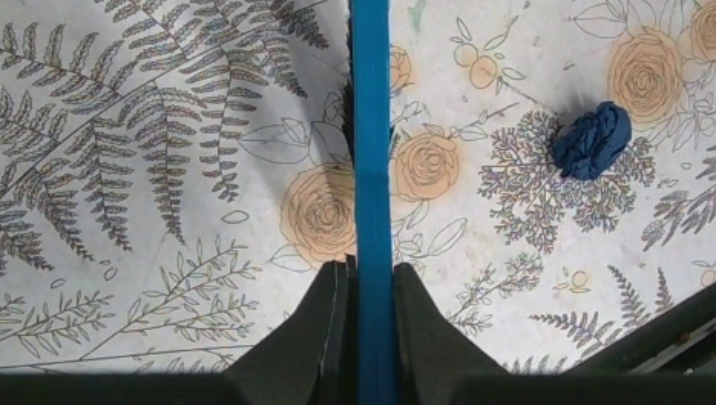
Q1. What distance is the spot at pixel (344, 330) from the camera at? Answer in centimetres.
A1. ~10.1 cm

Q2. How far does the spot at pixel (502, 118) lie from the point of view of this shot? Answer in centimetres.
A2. ~26.2 cm

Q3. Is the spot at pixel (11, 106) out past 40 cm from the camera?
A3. Nope

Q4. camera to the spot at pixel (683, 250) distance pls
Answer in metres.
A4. ~0.301 m

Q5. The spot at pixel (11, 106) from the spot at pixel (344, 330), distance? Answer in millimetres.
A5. ~162 mm

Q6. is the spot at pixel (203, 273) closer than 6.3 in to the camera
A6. Nope

